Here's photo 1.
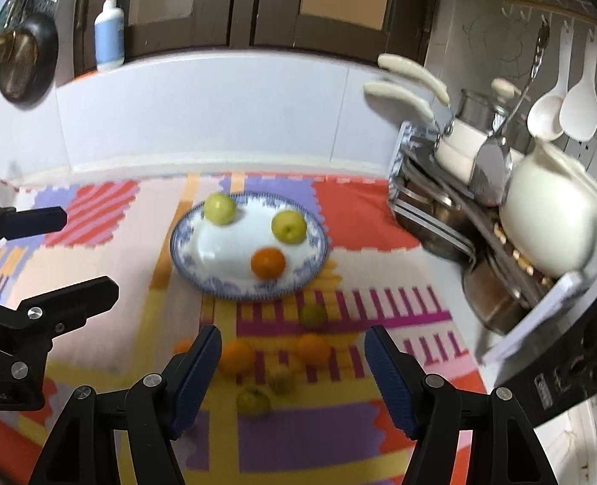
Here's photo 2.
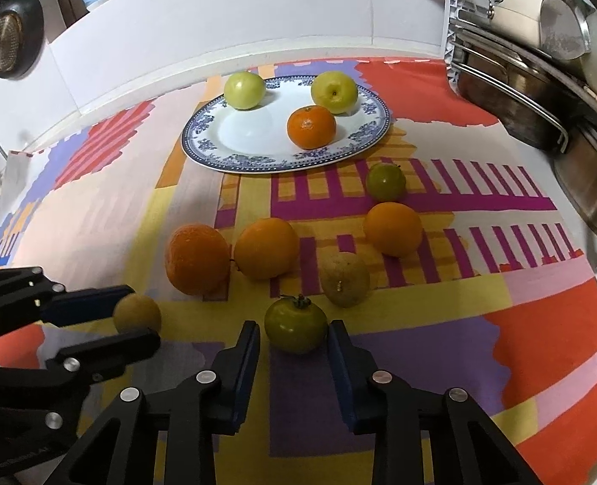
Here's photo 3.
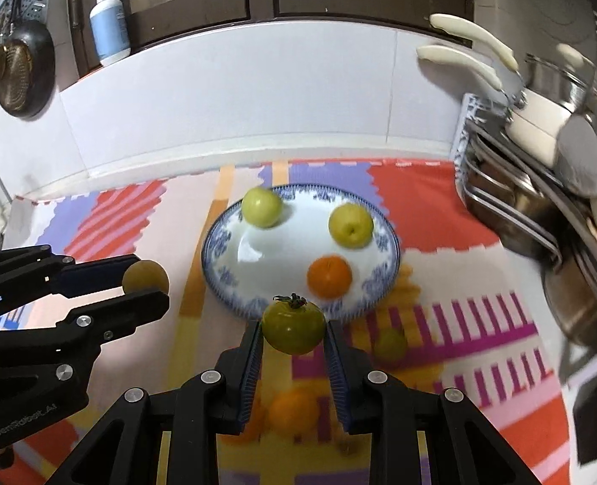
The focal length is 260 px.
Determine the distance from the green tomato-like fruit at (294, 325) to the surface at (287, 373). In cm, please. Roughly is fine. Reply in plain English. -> Around 11 centimetres.
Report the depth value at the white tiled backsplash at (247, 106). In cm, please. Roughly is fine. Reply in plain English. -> Roughly 36 centimetres from the viewpoint.
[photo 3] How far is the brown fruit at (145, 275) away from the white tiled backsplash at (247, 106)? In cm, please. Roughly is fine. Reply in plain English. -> roughly 33 centimetres
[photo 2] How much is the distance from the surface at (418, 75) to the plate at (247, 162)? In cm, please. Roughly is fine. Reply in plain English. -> ~33 centimetres
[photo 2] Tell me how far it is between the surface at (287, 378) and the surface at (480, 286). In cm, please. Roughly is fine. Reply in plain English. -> 13 centimetres
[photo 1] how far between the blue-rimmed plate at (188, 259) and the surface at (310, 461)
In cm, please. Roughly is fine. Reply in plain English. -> Roughly 27 centimetres in a straight line.
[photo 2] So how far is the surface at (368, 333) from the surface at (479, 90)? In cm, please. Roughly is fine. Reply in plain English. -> My estimate is 34 centimetres.
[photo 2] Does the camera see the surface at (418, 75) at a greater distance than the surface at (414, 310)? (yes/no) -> yes
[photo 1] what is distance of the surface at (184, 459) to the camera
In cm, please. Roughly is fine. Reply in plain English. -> The surface at (184, 459) sits about 15 centimetres away.
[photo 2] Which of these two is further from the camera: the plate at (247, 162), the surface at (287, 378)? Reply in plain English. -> the plate at (247, 162)
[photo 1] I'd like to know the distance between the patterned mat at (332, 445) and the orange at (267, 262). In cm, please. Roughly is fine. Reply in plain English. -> approx 21 centimetres
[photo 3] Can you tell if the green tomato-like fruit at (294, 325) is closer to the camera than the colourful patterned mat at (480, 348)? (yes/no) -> yes
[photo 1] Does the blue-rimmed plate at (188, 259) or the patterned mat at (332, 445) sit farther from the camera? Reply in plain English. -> It would be the blue-rimmed plate.
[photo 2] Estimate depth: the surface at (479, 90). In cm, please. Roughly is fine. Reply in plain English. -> 24 centimetres or so.
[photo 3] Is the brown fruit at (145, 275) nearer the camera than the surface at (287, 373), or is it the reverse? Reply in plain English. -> It looks like the brown fruit at (145, 275) is nearer.
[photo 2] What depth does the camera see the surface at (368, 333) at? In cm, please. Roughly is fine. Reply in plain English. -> It's 13 centimetres away.
